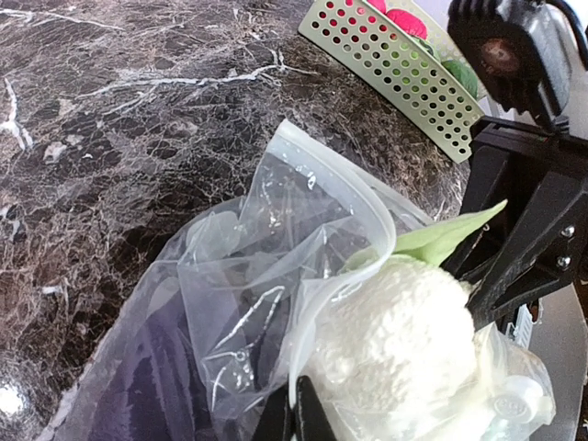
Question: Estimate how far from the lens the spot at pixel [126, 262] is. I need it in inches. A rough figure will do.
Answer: The depth is 6 inches.

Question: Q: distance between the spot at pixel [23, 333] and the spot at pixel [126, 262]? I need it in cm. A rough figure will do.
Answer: The distance is about 7 centimeters.

